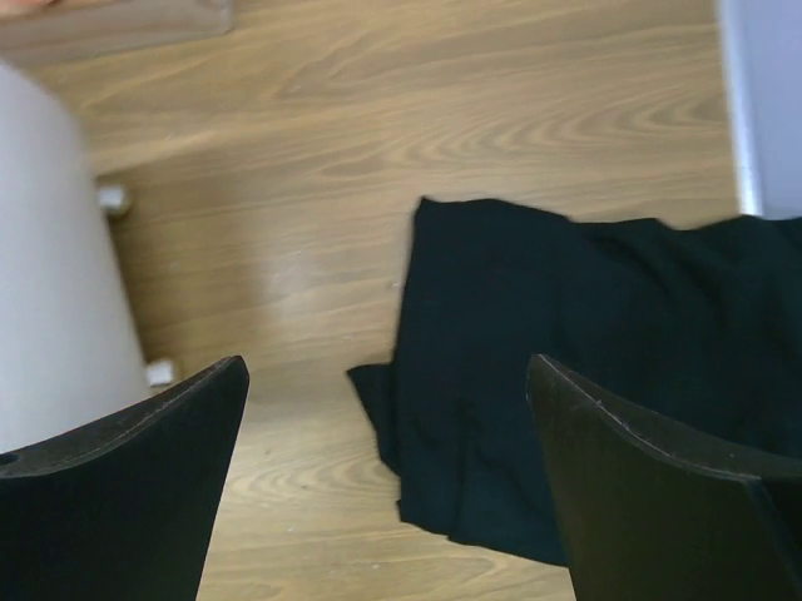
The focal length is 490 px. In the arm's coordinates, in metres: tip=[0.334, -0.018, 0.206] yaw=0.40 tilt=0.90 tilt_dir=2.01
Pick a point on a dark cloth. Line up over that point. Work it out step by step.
Dark cloth: pixel (678, 319)
Spot straight below the gripper: (407, 341)
Error right in the image ≈ 0.175 m
Error up in the image ≈ 0.013 m
Image right, in the arm's axes = (cos(yaw), sin(yaw)) = (cos(0.40), sin(0.40)) = (0.921, 0.389)
Image up, in the arm's axes = (-sin(yaw), cos(yaw)) = (-0.389, 0.921)
Move = error right * image right + error up * image up = 0.175 * (0.921, 0.389) + 0.013 * (-0.389, 0.921) = (0.156, 0.080) m
Target = tip + move = (0.334, -0.018) + (0.156, 0.080) = (0.490, 0.062) m
Distance to move = sqrt(0.156^2 + 0.080^2) = 0.175 m
Lined up before moving (within 0.02 m)? 0.175 >= 0.02, so no
